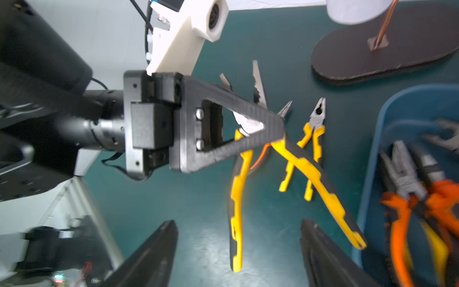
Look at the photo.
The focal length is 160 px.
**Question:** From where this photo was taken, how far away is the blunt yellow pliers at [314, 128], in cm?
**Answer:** 29 centimeters

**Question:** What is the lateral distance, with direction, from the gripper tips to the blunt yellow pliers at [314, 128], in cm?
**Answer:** 14 centimeters to the right

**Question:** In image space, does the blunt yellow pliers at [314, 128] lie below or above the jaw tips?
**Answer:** above

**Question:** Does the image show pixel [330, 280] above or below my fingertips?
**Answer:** below

